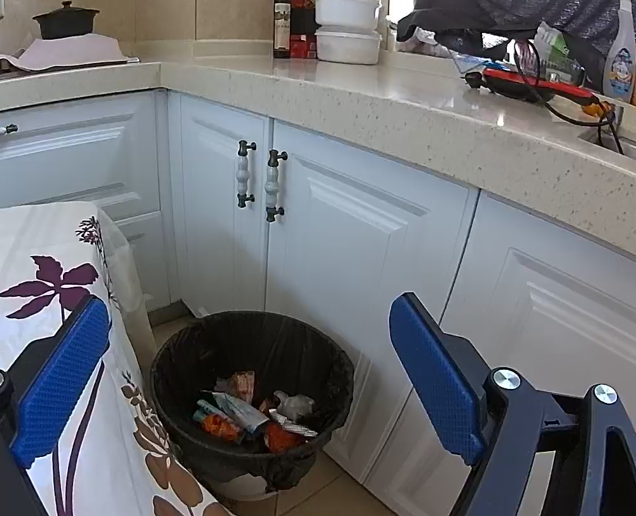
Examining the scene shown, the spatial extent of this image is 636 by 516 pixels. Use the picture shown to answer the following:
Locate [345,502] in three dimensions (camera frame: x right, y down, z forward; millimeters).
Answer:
(77, 501, 690)

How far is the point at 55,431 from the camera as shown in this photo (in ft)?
0.24

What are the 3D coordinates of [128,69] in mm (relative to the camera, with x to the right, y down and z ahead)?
(-401, -399, 697)

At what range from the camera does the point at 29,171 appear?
25.84 inches

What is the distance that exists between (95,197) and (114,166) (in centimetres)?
8.7

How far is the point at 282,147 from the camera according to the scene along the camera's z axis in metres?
0.58

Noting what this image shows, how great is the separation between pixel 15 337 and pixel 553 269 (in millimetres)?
500

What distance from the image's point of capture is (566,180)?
0.28 m

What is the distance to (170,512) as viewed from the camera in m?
0.26

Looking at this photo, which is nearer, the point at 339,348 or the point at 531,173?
the point at 531,173

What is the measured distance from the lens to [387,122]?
15.42 inches

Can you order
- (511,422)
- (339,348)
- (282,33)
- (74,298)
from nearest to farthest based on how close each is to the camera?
1. (511,422)
2. (74,298)
3. (339,348)
4. (282,33)

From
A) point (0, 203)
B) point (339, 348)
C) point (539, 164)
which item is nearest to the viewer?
point (539, 164)

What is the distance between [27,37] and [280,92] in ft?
3.46

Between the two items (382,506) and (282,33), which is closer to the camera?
(382,506)

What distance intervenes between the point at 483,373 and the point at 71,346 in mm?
102

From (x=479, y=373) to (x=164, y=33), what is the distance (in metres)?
1.21

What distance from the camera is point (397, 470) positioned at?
607 millimetres

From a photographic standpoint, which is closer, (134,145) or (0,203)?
(0,203)

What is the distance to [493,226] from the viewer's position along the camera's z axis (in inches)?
14.84

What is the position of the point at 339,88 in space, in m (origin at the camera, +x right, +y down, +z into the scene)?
(0.030, -0.193, 0.424)

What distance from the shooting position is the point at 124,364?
0.39m

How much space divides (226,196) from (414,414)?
0.52 m
